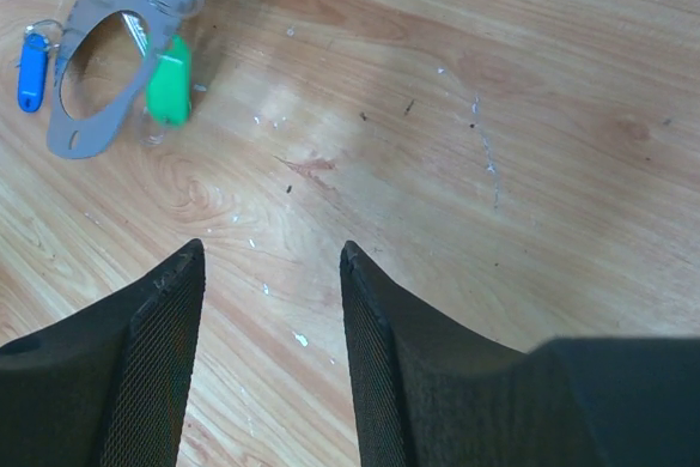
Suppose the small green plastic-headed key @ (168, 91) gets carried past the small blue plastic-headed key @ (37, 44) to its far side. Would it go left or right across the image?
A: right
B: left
B
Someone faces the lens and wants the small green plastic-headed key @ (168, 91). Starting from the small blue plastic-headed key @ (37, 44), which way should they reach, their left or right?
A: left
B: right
A
